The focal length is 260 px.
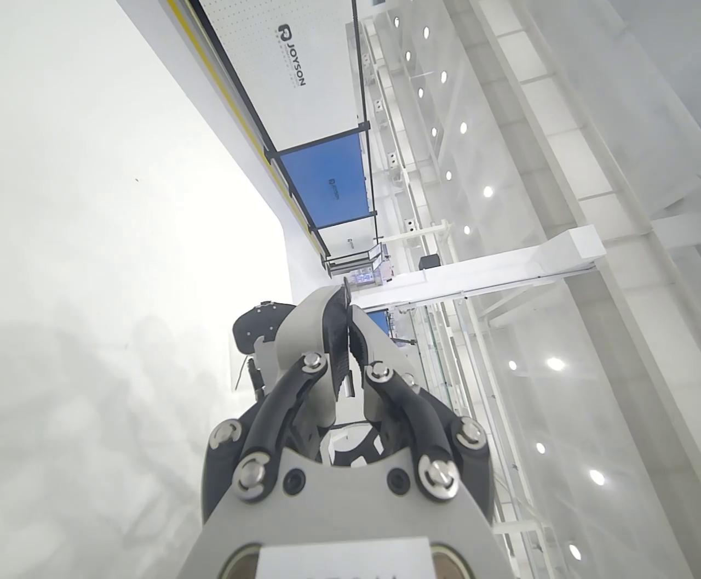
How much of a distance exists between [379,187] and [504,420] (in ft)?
15.281

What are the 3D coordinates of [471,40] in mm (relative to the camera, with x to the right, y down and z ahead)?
(1875, -3927, 3563)

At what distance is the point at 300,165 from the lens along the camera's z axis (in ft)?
8.651

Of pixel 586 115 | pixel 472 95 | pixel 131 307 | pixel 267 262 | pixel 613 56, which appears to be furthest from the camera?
pixel 472 95

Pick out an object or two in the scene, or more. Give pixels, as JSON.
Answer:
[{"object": "tie", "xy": [345, 284]}]

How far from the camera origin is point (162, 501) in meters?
0.219

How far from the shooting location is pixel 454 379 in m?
4.914

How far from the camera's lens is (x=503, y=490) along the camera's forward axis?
416.4cm

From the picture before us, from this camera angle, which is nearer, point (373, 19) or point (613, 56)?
point (613, 56)

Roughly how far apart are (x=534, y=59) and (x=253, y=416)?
4.774m

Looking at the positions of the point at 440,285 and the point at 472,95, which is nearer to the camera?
the point at 440,285

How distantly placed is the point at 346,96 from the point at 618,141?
2560mm

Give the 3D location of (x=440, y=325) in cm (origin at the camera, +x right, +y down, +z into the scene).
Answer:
(194.7, 42.3, 506.8)

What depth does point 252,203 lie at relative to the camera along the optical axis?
54.4 centimetres

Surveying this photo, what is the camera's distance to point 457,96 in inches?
155.51

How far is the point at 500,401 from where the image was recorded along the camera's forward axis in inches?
166.61

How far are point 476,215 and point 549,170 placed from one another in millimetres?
1191

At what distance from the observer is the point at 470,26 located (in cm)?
351.4
